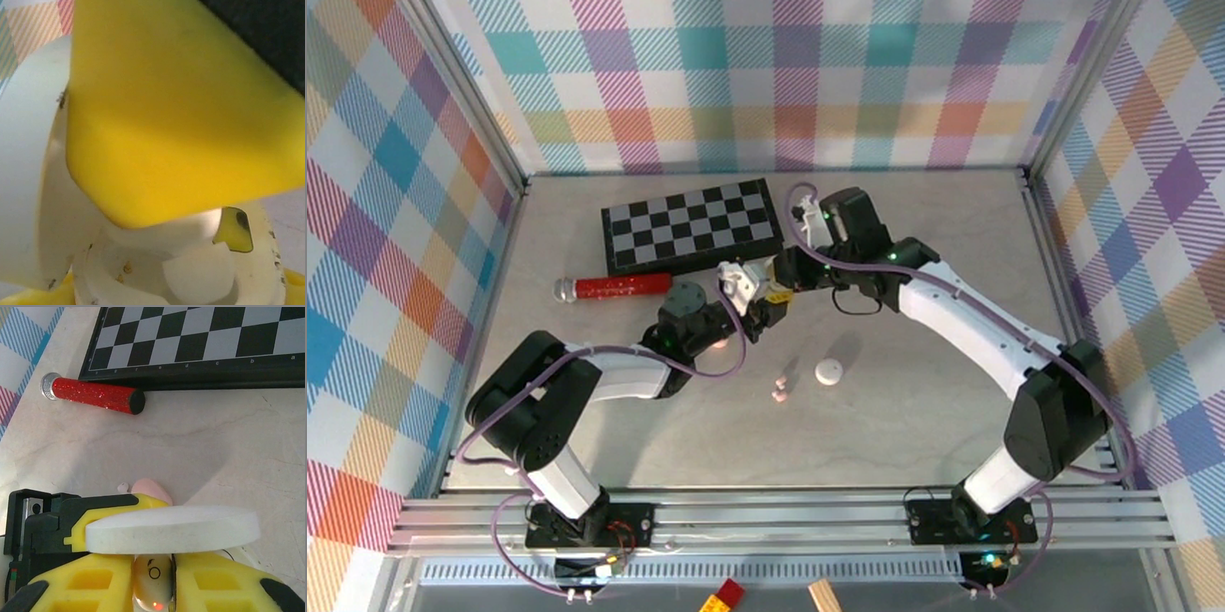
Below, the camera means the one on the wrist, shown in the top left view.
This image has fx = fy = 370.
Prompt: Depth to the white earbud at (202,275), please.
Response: ~0.061 m

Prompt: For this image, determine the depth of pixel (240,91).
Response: ~0.033 m

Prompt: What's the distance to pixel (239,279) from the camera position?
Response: ~0.061 m

